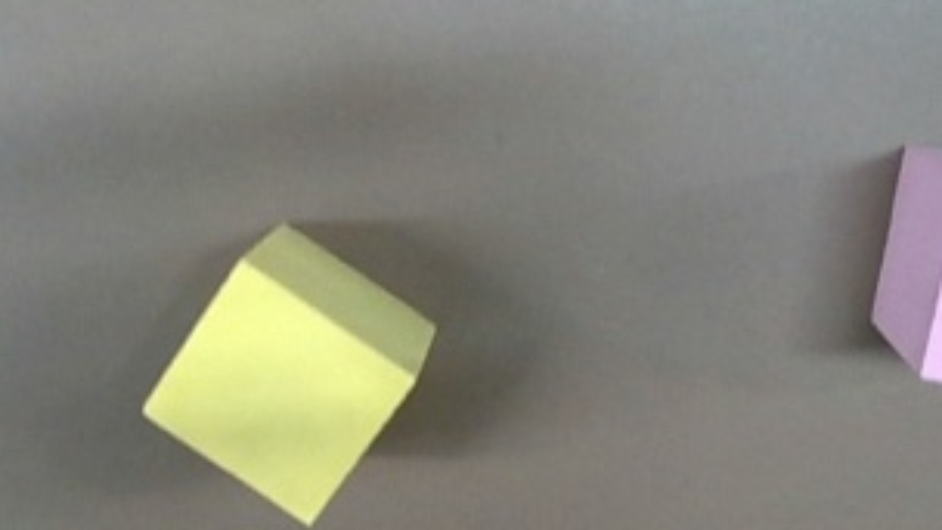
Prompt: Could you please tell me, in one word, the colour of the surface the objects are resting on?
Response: Grey

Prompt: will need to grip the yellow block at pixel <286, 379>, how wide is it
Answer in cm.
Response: 6.4 cm or so.

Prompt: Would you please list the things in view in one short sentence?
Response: There is a yellow block and part of a pinkish-purple block on a plain grey surface.

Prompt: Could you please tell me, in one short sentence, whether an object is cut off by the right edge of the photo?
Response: Yes, an object is cut off by the right edge of the photo.

